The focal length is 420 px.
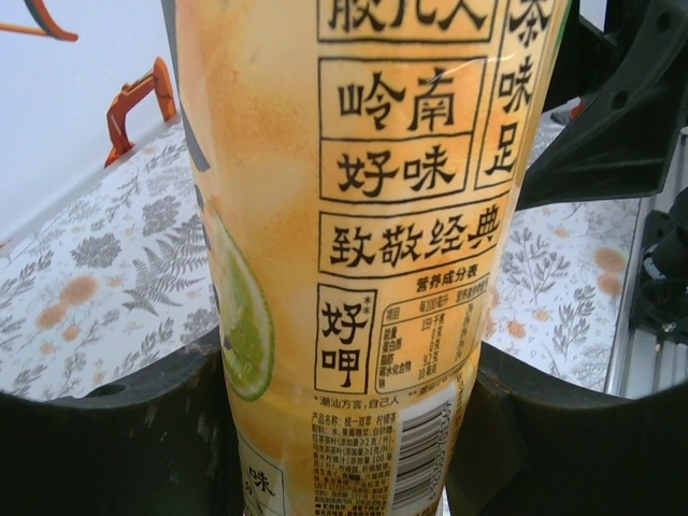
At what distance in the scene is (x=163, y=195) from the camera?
1.969ft

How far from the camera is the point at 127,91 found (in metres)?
0.65

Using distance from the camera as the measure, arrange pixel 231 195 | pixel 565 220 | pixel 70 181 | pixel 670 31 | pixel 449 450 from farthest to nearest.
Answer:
pixel 70 181
pixel 565 220
pixel 670 31
pixel 449 450
pixel 231 195

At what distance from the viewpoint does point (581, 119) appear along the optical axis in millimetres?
206

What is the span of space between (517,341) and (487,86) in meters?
0.47

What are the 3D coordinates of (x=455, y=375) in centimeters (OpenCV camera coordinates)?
(2.1, 2.1, 7.5)

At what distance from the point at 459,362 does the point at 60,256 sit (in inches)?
23.58

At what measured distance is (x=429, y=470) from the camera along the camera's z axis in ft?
0.28

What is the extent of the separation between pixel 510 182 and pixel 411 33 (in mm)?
28

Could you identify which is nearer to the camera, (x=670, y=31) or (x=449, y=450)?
(x=449, y=450)

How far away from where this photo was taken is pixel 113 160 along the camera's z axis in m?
0.67

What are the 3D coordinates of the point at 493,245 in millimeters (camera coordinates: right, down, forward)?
(25, -2, 68)

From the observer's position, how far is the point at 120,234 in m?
0.56

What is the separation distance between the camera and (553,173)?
0.737 feet

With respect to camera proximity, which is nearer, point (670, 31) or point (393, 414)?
point (393, 414)

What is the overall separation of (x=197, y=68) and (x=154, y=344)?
1.532ft

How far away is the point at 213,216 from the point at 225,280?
0.01 metres

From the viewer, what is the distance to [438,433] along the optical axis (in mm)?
80

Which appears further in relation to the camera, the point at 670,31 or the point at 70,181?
the point at 70,181

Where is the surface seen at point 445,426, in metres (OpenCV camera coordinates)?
(0.020, 0.032, 0.081)

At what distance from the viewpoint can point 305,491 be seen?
0.267 feet

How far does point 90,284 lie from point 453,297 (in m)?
0.55

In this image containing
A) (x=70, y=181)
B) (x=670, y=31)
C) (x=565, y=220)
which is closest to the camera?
(x=670, y=31)
